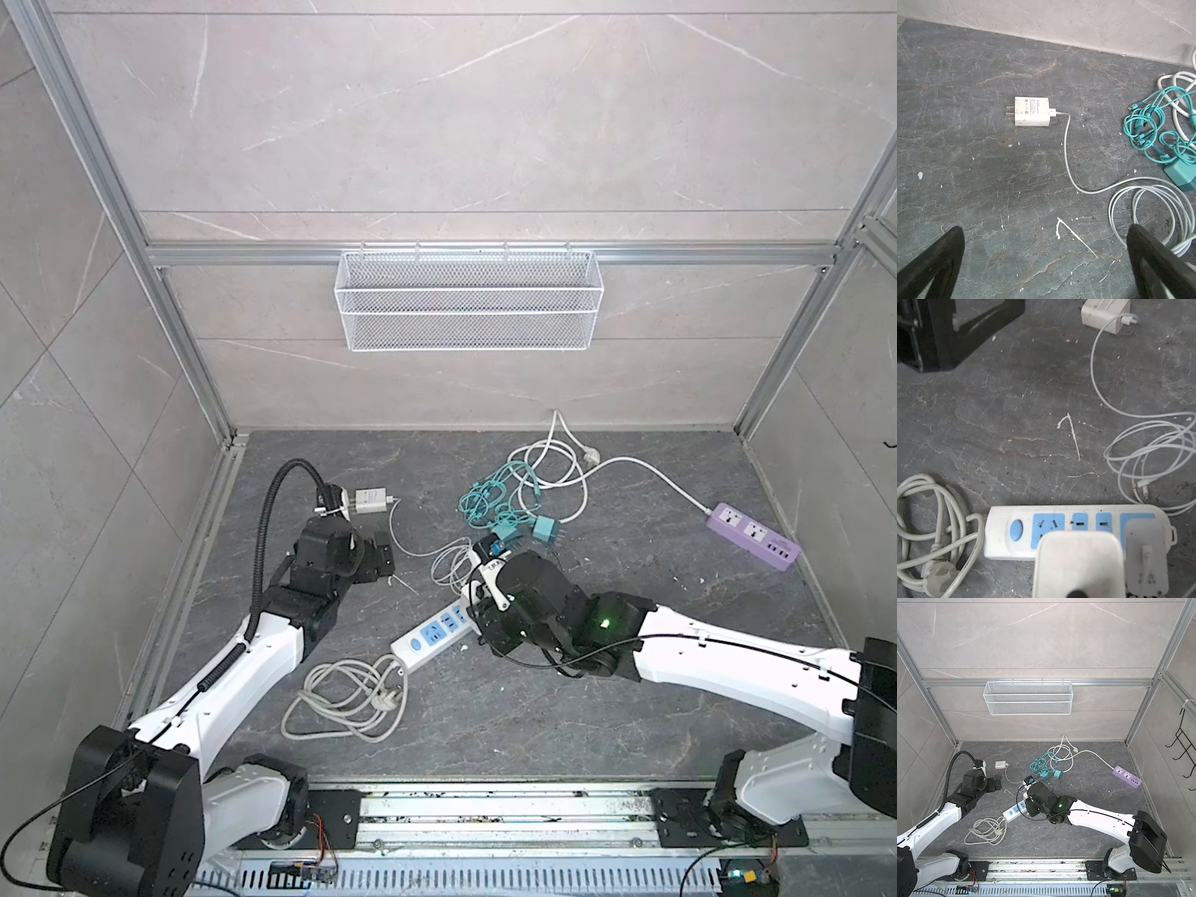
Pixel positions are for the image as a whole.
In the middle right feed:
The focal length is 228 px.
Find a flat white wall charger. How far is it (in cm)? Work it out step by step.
Position in the image: (1105, 311)
Edge pixels: (1082, 306), (1138, 320)
Size in the image = sqrt((1138 - 1082)^2 + (320 - 306)^2) = 58 px
Real size: about 8.6 cm
Distance from the camera = focal length * real size / size in the image = 228 * 8.6 / 58 = 33.8 cm
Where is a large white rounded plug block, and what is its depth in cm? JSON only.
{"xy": [1078, 565], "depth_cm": 8.0}
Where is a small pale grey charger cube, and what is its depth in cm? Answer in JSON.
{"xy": [1147, 561], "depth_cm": 16.2}
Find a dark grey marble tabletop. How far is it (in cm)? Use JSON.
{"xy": [979, 421], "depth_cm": 32.8}
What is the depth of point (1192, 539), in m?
0.237
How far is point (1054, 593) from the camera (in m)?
0.076
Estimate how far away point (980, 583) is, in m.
0.253
